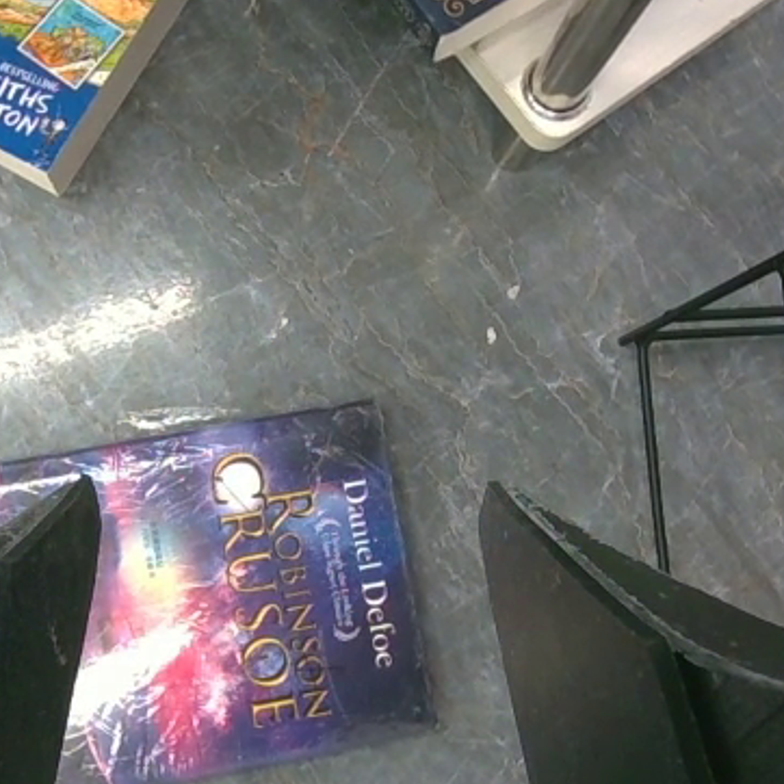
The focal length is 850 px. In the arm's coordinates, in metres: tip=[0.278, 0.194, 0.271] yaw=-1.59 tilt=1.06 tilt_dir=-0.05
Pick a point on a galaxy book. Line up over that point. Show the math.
Galaxy book: at (243, 585)
Going straight down, the gripper lands at: (268, 536)
Gap right in the image ≈ -0.011 m
Gap up in the image ≈ -0.021 m
Image right, in the arm's axes = (cos(yaw), sin(yaw)) = (cos(-1.59), sin(-1.59)) = (-0.019, -1.000)
Image up, in the arm's axes = (-sin(yaw), cos(yaw)) = (1.000, -0.019)
Move = gap right * image right + gap up * image up = -0.011 * (-0.019, -1.000) + (-0.021) * (1.000, -0.019) = (-0.021, 0.011) m
Target = tip + move = (0.278, 0.194) + (-0.021, 0.011) = (0.257, 0.205) m
Distance to move = sqrt((-0.021)^2 + 0.011^2) = 0.024 m
Lined up before the move (within 0.02 m)? 0.024 >= 0.02, so no
